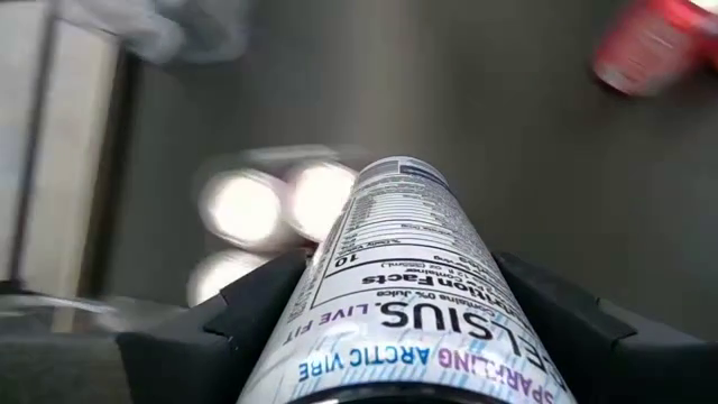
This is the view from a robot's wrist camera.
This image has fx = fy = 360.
Please compute the straight-line distance between the spot at x=557, y=328 and the spot at x=49, y=23. Measure in cm. Number only.
Answer: 71.6
Is the spot at x=49, y=23 or is the spot at x=557, y=328 the farther one from the camera?
Answer: spot at x=49, y=23
Which is more close to camera, the spot at x=456, y=292 or the spot at x=564, y=141?
Answer: spot at x=456, y=292
How much distance separates the camera from the spot at x=247, y=62? Measure in cm. Number only.
Answer: 46.1
Checking: how far is the spot at x=247, y=62 from the spot at x=456, y=292? Measure in cm. Number only.
Answer: 47.4
What's the range from the camera to the spot at x=132, y=317? Measure in cm. Number only.
Answer: 42.6
I'd like to know the distance between the spot at x=132, y=317 and the spot at x=300, y=113. Measure in cm. Number only.
Answer: 31.2
How far does the spot at x=300, y=113 lie from the point of view of this shot? Measure in cm. Number only.
Answer: 43.6
